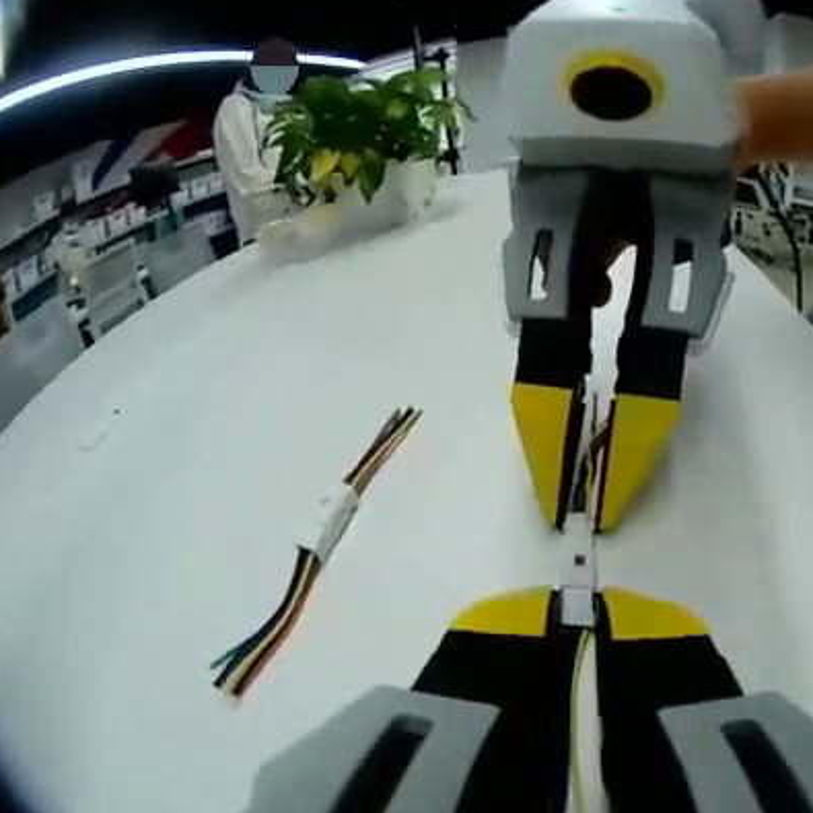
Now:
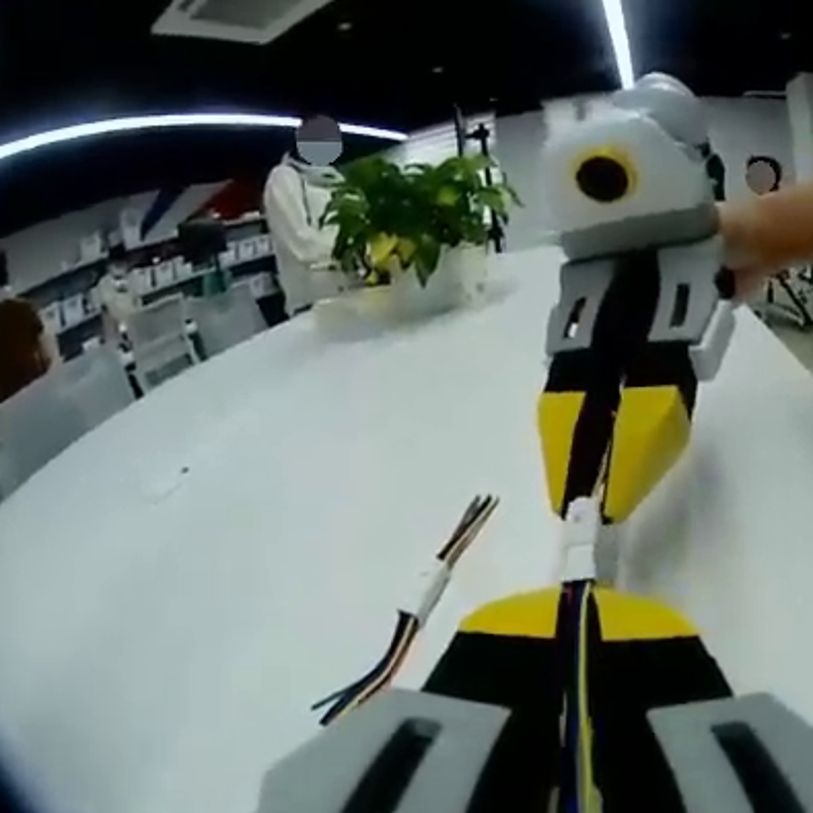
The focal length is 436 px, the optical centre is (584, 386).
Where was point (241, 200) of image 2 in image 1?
[194, 139]
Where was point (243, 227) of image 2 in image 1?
[195, 166]
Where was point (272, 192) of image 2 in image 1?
[222, 124]
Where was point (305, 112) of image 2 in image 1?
[260, 41]
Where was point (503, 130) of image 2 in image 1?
[464, 57]
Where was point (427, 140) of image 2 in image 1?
[384, 68]
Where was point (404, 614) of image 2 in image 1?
[303, 550]
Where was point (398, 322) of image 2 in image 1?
[341, 241]
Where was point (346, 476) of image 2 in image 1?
[267, 397]
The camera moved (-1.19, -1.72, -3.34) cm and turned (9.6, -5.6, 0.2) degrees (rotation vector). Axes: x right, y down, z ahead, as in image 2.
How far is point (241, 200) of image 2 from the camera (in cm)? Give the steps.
Match in image 1: (194, 139)
Lens distortion: too large to triangulate
Depth ≈ 396.2 cm
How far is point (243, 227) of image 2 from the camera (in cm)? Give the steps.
Match in image 1: (195, 166)
Lens distortion: too large to triangulate
Depth ≈ 405.2 cm
